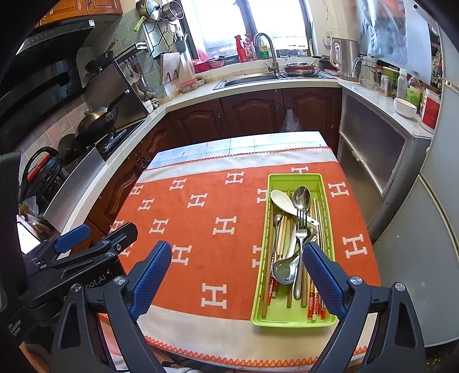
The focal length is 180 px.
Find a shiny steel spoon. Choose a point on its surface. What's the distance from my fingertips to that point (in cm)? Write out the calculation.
Where the fingertips would meet: at (238, 245), depth ≈ 12.9 cm
Shiny steel spoon: at (303, 198), depth ≈ 34.7 cm
Ahead = object depth - fingertip depth = 34.7 - 12.9 = 21.8 cm
Right of the fingertips ≈ 13.5 cm
Down from the fingertips ≈ -3.3 cm
Total distance = sqrt(ahead^2 + right^2 + down^2) = sqrt(21.8^2 + 13.5^2 + (-3.3)^2) = 25.9 cm
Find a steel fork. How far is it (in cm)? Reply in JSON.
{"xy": [300, 229], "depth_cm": 30.5}
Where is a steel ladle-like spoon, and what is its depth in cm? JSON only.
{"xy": [284, 270], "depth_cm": 25.2}
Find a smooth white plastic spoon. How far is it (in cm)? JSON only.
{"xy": [283, 202], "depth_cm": 35.3}
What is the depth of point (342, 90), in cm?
75.8
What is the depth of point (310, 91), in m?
0.839
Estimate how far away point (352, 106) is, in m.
0.706
